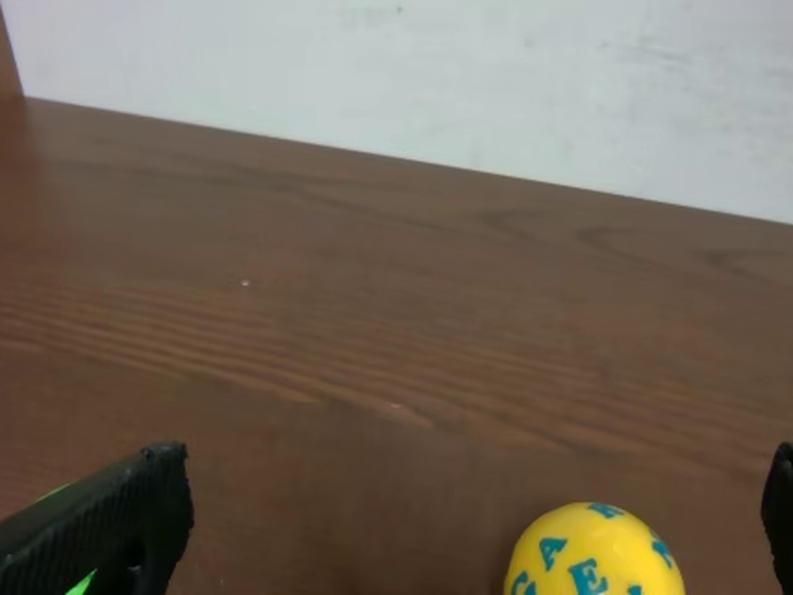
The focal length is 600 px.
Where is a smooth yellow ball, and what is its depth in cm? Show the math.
Position in the image: (590, 551)
Edge pixels: (516, 548), (666, 548)
Apparent size = 666 - 516 = 150 px
True size ≈ 5.3 cm
Distance = focal length · true size / apparent size = 600 · 5.3 / 150 = 21.2 cm
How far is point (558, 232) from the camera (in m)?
0.527
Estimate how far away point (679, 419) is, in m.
0.353
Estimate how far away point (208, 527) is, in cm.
25.9
